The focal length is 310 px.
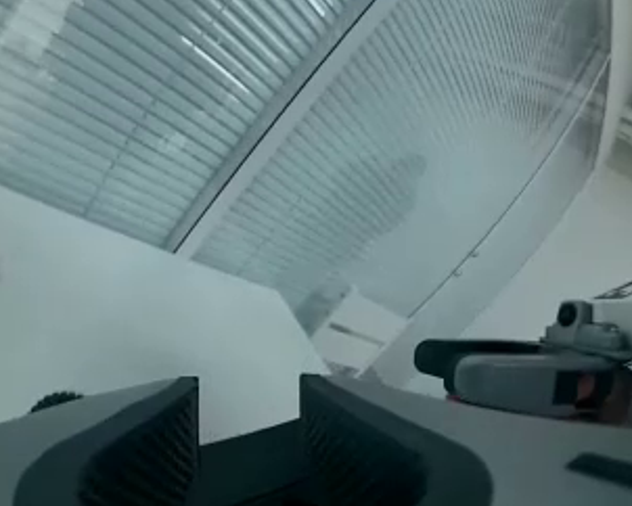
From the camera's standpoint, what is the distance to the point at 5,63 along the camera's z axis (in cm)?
21.4

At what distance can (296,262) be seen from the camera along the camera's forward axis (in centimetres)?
74.5

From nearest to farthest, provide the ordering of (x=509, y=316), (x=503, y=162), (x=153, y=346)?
(x=153, y=346) < (x=503, y=162) < (x=509, y=316)

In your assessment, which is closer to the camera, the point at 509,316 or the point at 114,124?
the point at 114,124

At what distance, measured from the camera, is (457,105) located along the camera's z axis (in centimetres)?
71.0

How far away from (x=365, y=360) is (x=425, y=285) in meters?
0.384

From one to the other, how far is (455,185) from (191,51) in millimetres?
806

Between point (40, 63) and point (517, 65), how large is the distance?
3.521ft

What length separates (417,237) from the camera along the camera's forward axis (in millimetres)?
973

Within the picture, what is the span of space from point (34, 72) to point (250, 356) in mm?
480

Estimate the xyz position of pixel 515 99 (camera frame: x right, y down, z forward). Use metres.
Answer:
(0.613, -0.437, 0.840)

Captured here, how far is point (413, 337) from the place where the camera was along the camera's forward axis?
5.062 ft

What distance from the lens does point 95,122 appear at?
1.075ft

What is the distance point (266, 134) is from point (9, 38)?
0.370 meters

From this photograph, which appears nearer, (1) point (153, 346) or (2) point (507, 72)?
(1) point (153, 346)

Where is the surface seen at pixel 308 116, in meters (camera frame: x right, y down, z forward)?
(-0.007, -0.235, 0.516)

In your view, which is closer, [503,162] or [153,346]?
[153,346]

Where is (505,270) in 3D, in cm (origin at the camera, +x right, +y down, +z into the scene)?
(113.7, 11.6, 183.8)

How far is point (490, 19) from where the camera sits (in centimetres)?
60.4

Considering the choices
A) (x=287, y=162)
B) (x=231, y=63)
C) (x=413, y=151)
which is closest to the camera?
(x=231, y=63)

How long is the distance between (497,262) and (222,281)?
1531 mm

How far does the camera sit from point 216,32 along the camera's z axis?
0.350 meters

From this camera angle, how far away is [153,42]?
312 millimetres
